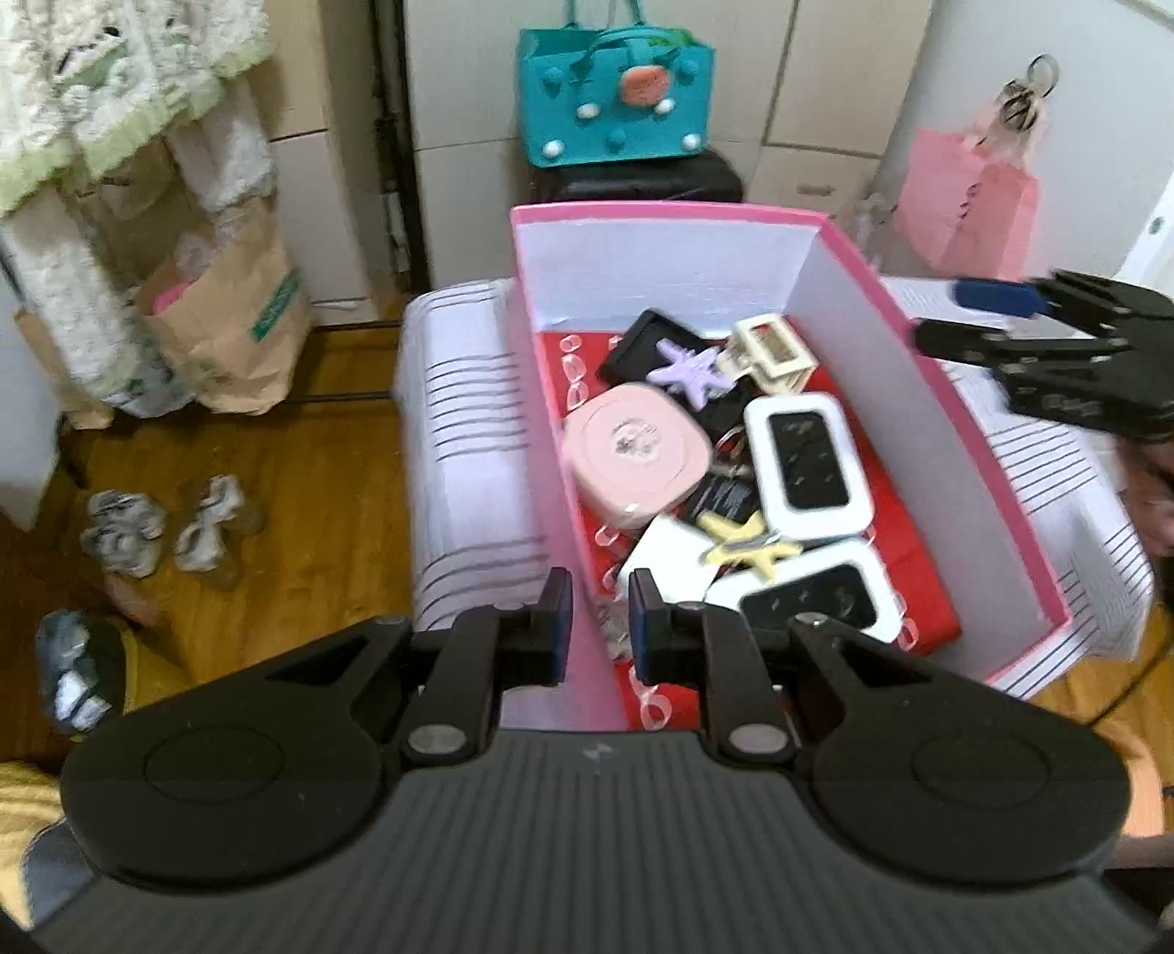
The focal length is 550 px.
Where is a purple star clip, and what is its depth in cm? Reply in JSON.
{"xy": [690, 371], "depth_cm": 31.8}
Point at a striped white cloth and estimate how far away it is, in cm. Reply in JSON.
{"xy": [463, 412], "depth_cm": 32.6}
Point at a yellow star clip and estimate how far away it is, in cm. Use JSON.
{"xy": [745, 551], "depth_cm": 25.6}
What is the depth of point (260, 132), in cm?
78.1
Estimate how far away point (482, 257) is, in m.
1.087
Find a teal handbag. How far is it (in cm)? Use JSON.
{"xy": [617, 96], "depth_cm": 69.8}
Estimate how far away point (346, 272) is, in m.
1.140
